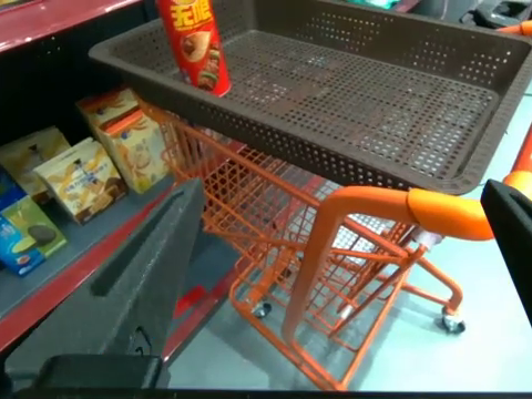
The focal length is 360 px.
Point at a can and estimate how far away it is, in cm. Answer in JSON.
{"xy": [194, 44], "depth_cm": 45.1}
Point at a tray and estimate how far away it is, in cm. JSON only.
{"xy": [411, 122], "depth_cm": 49.1}
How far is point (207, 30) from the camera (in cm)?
45.6
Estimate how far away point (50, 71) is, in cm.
65.9
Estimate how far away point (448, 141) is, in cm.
46.5
